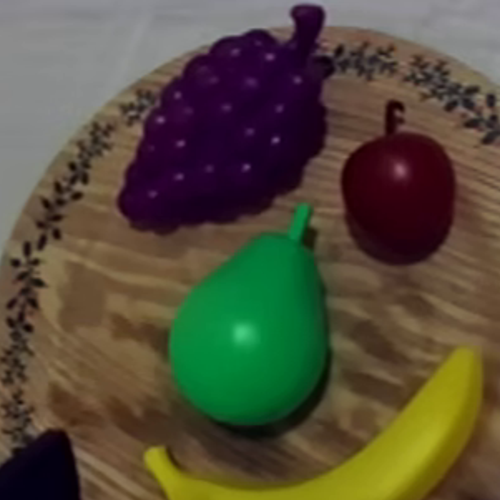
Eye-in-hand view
1. If the image were rotated 180 degrees, which side would the small red fruit near (397, 186) be on, left or right? Return JSON.
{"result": "left"}
2. To centre the small red fruit near (397, 186) in a zoomed-in view, which direction should the image itself be dragged, right or left? Return JSON.
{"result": "left"}
3. If you scanned the image starting at its left edge, which would you reach last, the pear near (250, 333) or the banana near (338, 482)? Return JSON.
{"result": "the banana"}
4. If the pear near (250, 333) were packed so it is in the same image column as the banana near (338, 482), would that mean pushing it right? Return JSON.
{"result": "yes"}
